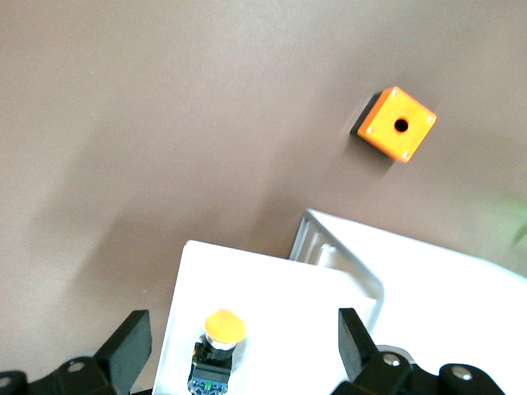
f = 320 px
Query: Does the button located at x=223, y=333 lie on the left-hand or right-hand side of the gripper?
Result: left
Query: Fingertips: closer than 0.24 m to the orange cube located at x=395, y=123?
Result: Nope.
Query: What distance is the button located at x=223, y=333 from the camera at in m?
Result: 0.286
